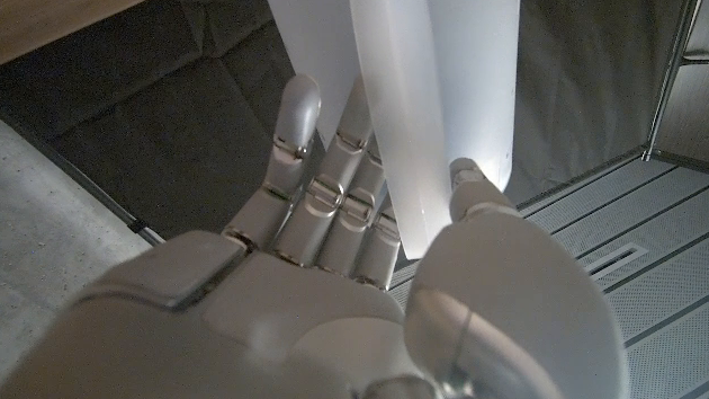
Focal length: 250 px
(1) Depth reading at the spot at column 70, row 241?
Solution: About 0.526 m
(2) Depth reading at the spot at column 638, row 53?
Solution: About 0.730 m
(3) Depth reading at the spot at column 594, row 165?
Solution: About 0.899 m
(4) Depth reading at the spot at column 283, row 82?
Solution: About 0.551 m
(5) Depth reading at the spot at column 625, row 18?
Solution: About 0.673 m
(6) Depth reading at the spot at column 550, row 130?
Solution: About 0.783 m
